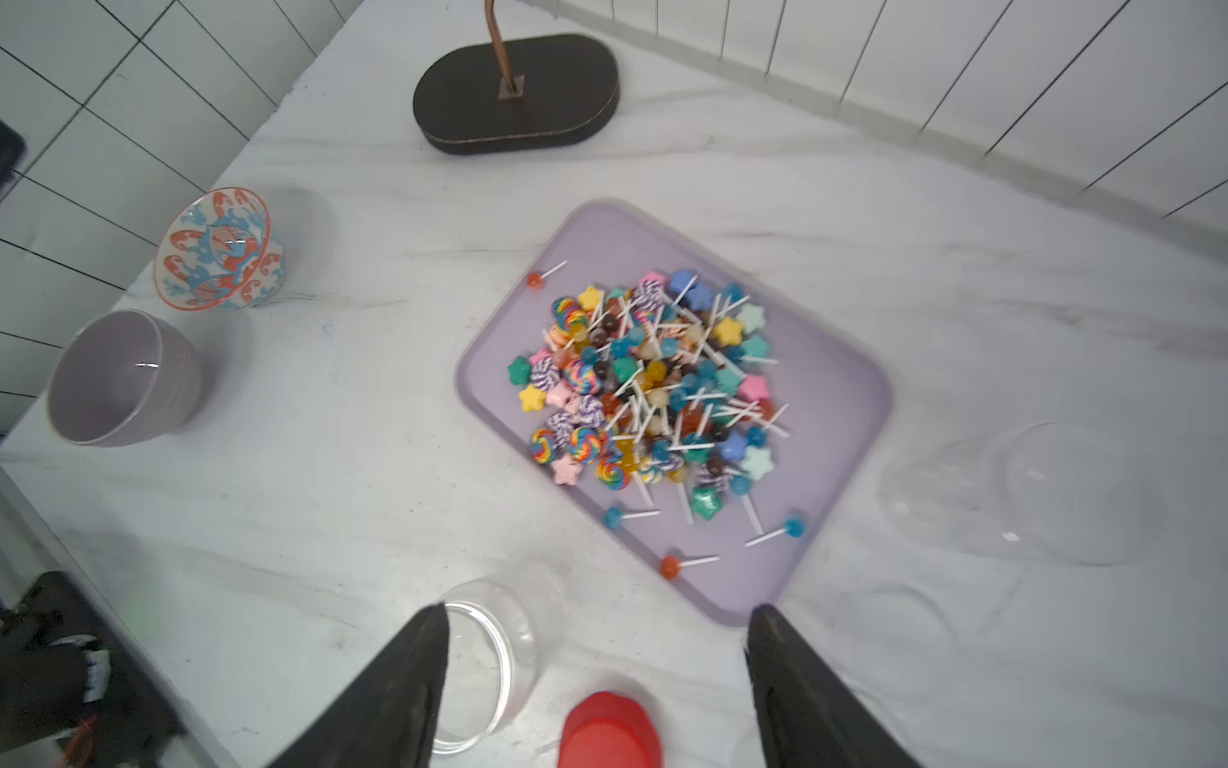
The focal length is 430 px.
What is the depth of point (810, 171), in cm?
39.2
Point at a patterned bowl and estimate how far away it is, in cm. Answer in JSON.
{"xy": [220, 249], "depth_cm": 43.3}
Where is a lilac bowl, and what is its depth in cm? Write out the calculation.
Position in the image: (122, 379)
Edges: (125, 309), (125, 445)
Apparent size = 445 - 309 = 136 px
Physical size ~ 12.0 cm
Distance from the camera = focal length * physical size / apparent size = 430 * 12.0 / 136 = 37.9 cm
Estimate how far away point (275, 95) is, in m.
0.550
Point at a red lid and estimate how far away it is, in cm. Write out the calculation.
Position in the image: (607, 731)
Edges: (563, 729), (656, 729)
Apparent size = 656 - 563 = 93 px
Physical size ~ 6.3 cm
Distance from the camera = focal length * physical size / apparent size = 430 * 6.3 / 93 = 29.1 cm
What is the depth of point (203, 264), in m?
0.429
